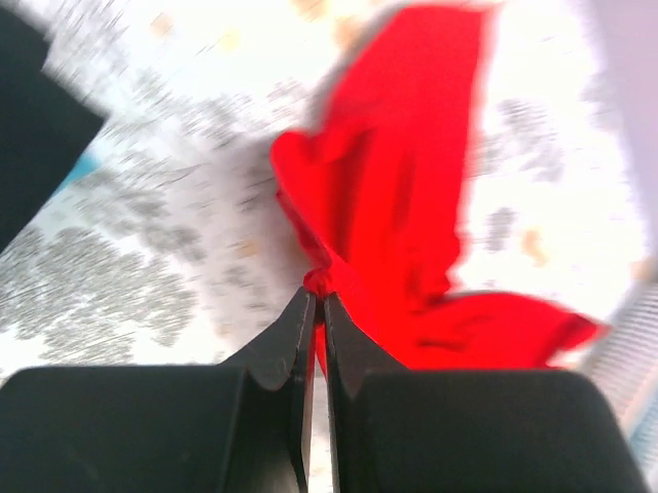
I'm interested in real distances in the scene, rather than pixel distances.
distance between pixel (168,287) and pixel (589,376) = 63.2 centimeters.
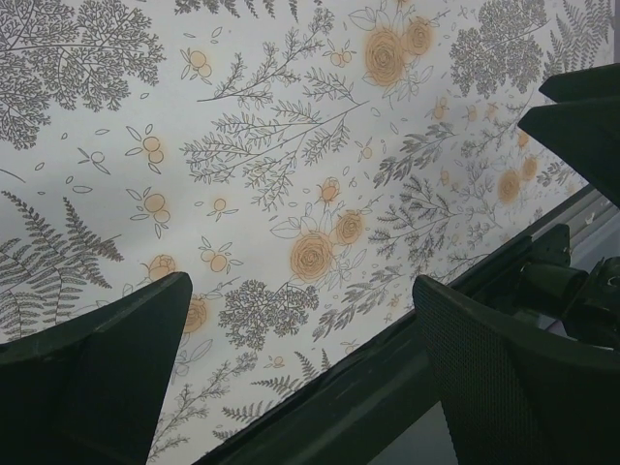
distance between pixel (249,140) and pixel (293,157) = 3.6 centimeters.
